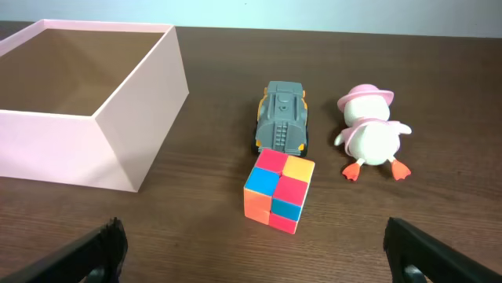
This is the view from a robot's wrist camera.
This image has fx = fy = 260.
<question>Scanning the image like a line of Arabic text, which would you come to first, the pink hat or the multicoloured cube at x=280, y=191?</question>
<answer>the pink hat</answer>
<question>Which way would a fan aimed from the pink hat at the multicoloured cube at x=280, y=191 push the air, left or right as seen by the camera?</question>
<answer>left</answer>
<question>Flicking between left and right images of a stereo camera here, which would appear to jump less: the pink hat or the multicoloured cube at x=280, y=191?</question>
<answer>the pink hat</answer>
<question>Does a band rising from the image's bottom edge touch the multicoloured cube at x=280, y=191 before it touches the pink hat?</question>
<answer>yes</answer>
